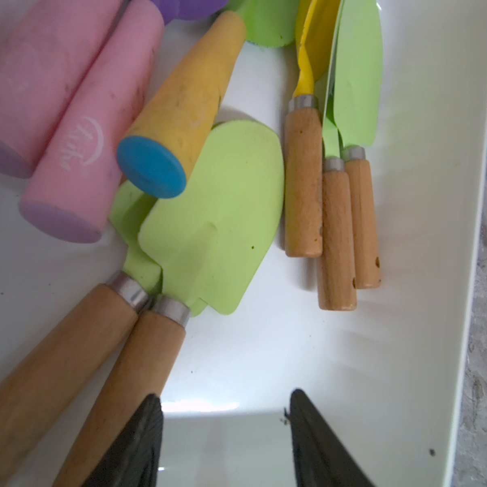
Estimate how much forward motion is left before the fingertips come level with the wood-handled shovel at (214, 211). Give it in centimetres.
6
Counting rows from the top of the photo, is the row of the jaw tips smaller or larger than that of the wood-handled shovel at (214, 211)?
larger
